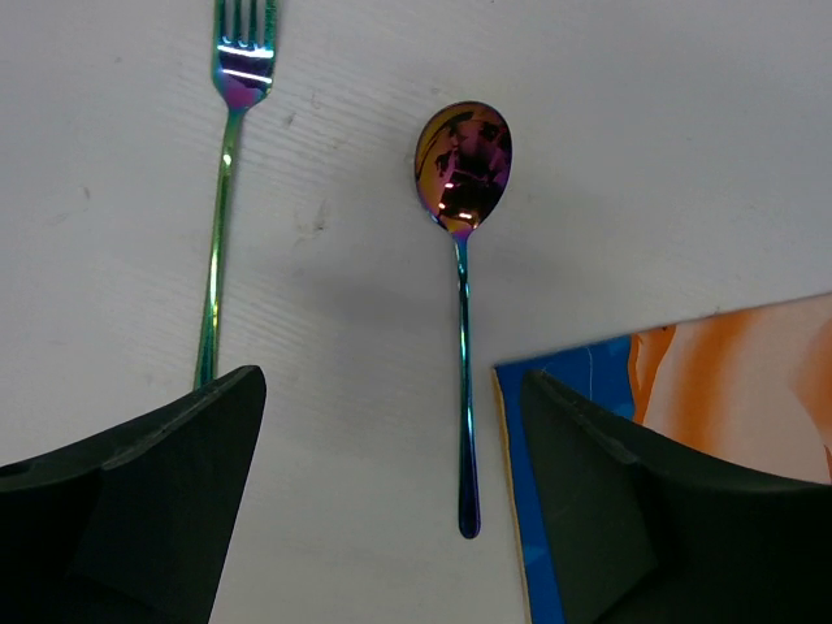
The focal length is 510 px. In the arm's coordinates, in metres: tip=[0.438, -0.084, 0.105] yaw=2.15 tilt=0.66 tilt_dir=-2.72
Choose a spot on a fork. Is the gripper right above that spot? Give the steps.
Fork: pixel (243, 59)
Going straight down, the gripper lands at: (376, 317)
Error right in the image: about -0.051 m
Error up in the image: about 0.104 m
Image right, in the arm's axes = (cos(yaw), sin(yaw)) = (cos(2.15), sin(2.15)) = (-0.547, 0.837)
Image up, in the arm's axes = (-sin(yaw), cos(yaw)) = (-0.837, -0.547)
Move = error right * image right + error up * image up = -0.051 * (-0.547, 0.837) + 0.104 * (-0.837, -0.547) = (-0.059, -0.100) m
Goal = tip + move = (0.438, -0.084) + (-0.059, -0.100) = (0.379, -0.184) m
Distance to move = sqrt((-0.059)^2 + (-0.100)^2) = 0.116 m
Lined up (within 0.02 m)? 0.116 >= 0.02, so no
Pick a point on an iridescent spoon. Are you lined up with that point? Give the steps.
Iridescent spoon: pixel (463, 150)
Going straight down, the gripper lands at: (376, 317)
Error right in the image: about 0.031 m
Error up in the image: about 0.069 m
Image right, in the arm's axes = (cos(yaw), sin(yaw)) = (cos(2.15), sin(2.15)) = (-0.547, 0.837)
Image up, in the arm's axes = (-sin(yaw), cos(yaw)) = (-0.837, -0.547)
Move = error right * image right + error up * image up = 0.031 * (-0.547, 0.837) + 0.069 * (-0.837, -0.547) = (-0.075, -0.012) m
Goal = tip + move = (0.438, -0.084) + (-0.075, -0.012) = (0.363, -0.096) m
Distance to move = sqrt((-0.075)^2 + (-0.012)^2) = 0.076 m
Lined up (within 0.02 m)? 0.076 >= 0.02, so no
